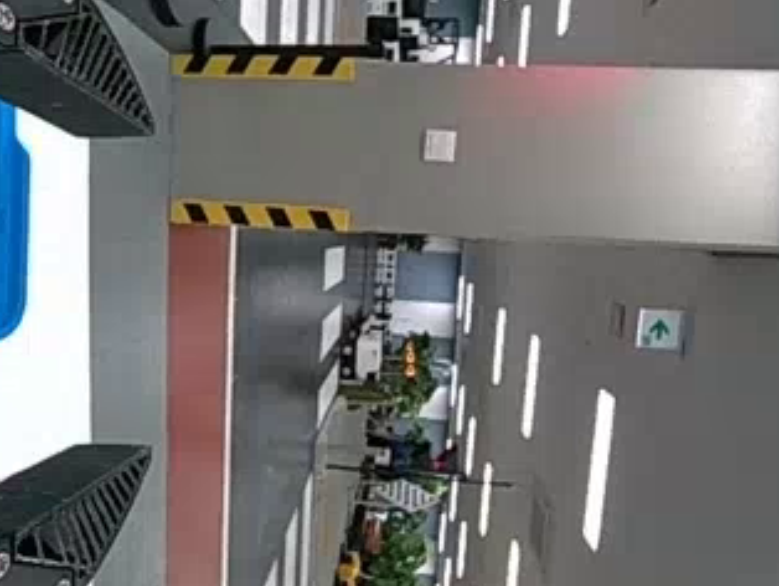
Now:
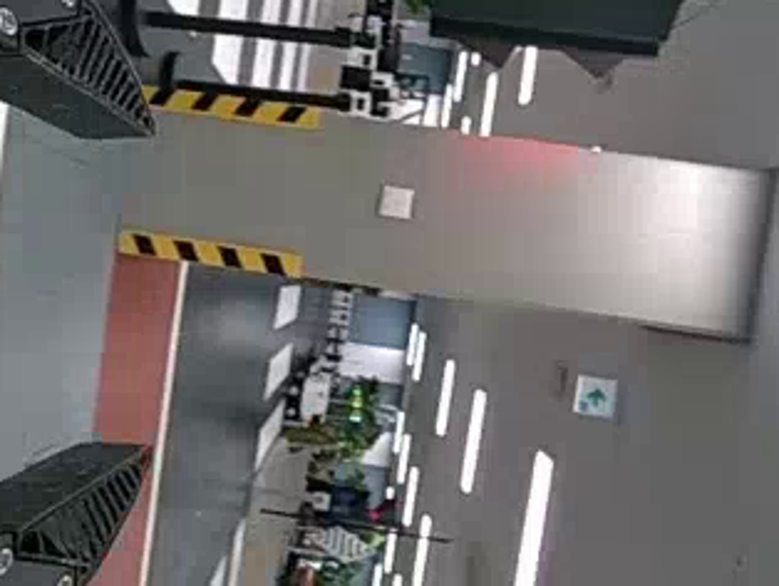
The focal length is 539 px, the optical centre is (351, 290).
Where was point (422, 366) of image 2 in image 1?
[473, 318]
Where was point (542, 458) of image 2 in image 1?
[604, 397]
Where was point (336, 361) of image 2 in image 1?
[385, 319]
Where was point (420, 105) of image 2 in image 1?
[450, 50]
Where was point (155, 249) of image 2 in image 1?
[206, 216]
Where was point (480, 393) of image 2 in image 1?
[534, 339]
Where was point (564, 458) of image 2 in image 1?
[626, 395]
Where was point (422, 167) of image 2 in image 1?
[463, 105]
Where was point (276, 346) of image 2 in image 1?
[327, 307]
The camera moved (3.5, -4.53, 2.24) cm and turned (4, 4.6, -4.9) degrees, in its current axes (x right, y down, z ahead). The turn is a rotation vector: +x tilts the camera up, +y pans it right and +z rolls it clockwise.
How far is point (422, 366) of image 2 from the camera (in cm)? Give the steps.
In image 1: (473, 318)
Lens distortion: small
Without the rotation = (473, 318) rotated by (-4, -4.6, 4.9) degrees = (425, 364)
Shift in x = 425 - 422 = 3 px, too small to triangulate
Depth by eye: about 754.6 cm
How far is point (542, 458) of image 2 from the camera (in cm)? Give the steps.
In image 1: (604, 397)
Lens distortion: small
Without the rotation = (604, 397) rotated by (-4, -4.6, 4.9) degrees = (546, 452)
Shift in y = 452 - 458 = -6 px, too small to triangulate
Depth by eye: about 385.2 cm
